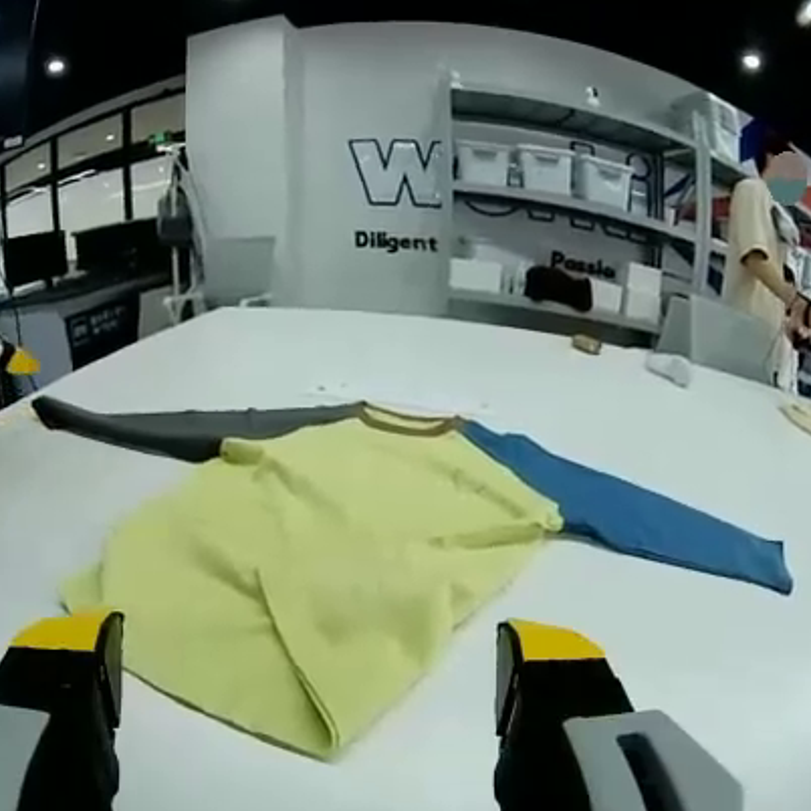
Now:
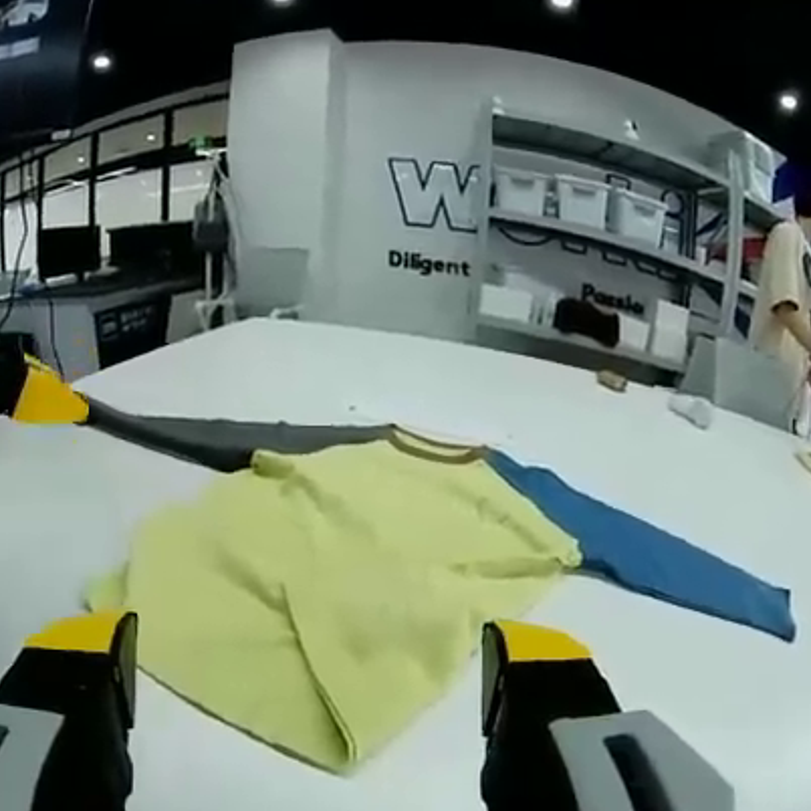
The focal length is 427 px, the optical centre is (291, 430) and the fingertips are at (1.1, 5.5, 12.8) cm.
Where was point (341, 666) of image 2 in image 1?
[318, 650]
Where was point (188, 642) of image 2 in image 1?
[166, 636]
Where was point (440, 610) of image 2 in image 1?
[418, 585]
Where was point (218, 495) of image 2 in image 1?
[189, 486]
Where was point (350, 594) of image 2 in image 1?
[324, 575]
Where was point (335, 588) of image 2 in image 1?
[310, 570]
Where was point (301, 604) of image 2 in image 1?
[275, 590]
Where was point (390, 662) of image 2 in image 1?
[367, 642]
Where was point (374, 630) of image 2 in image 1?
[350, 610]
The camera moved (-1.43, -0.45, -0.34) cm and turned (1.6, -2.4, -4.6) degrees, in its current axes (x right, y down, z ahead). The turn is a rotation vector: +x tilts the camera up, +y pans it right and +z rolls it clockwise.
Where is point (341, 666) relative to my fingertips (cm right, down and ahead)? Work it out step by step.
In image 1: (318, 650)
Lens distortion: too large to triangulate
Depth by eye: about 22.1 cm
Right of the camera: about 2.9 cm
Down from the camera: about 13.8 cm
From the fingertips = (right, down, depth) - fingertips = (2.9, 13.8, 22.1) - (1.1, 5.5, 12.8) = (1.8, 8.3, 9.3) cm
Between the fingers? no
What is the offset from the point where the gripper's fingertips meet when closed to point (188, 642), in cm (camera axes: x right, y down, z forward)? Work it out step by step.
In image 1: (166, 636)
Lens distortion: too large to triangulate
Depth by eye: about 23.7 cm
Right of the camera: about -6.4 cm
Down from the camera: about 13.2 cm
From the fingertips = (right, down, depth) - fingertips = (-6.4, 13.2, 23.7) - (1.1, 5.5, 12.8) = (-7.5, 7.7, 10.9) cm
Between the fingers? no
